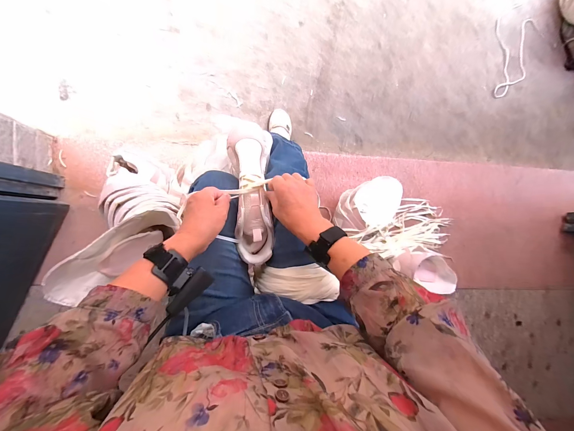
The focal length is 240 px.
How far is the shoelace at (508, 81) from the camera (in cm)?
111.0
